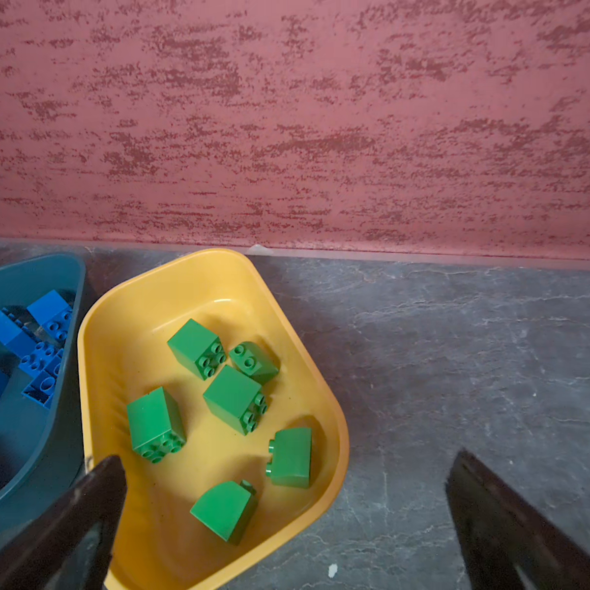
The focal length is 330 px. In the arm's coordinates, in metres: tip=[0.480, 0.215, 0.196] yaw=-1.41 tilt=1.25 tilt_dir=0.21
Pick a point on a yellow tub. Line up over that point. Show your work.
Yellow tub: at (211, 287)
Spot straight below the gripper: (320, 567)
Error right in the picture ≈ -0.097 m
Error up in the picture ≈ 0.223 m
Picture right, in the arm's axes = (cos(yaw), sin(yaw)) = (cos(-1.41), sin(-1.41)) = (0.160, -0.987)
Picture up, in the arm's axes = (-sin(yaw), cos(yaw)) = (0.987, 0.160)
Move = error right · picture right + error up · picture up = -0.097 · (0.160, -0.987) + 0.223 · (0.987, 0.160) = (0.205, 0.131) m
Goal = tip + move = (0.480, 0.215) + (0.205, 0.131) = (0.685, 0.346) m
Distance to move = √(0.205² + 0.131²) = 0.243 m
Lined up before the move (within 0.02 m)? 0.243 ≥ 0.02, so no
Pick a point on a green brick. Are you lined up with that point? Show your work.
Green brick: at (158, 437)
Spot straight below the gripper: (320, 567)
Error right in the picture ≈ -0.116 m
Error up in the picture ≈ 0.072 m
Picture right, in the arm's axes = (cos(yaw), sin(yaw)) = (cos(-1.41), sin(-1.41)) = (0.160, -0.987)
Picture up, in the arm's axes = (-sin(yaw), cos(yaw)) = (0.987, 0.160)
Move = error right · picture right + error up · picture up = -0.116 · (0.160, -0.987) + 0.072 · (0.987, 0.160) = (0.053, 0.126) m
Goal = tip + move = (0.480, 0.215) + (0.053, 0.126) = (0.533, 0.341) m
Distance to move = √(0.053² + 0.126²) = 0.137 m
Lined up (within 0.02 m)? 0.137 ≥ 0.02, so no
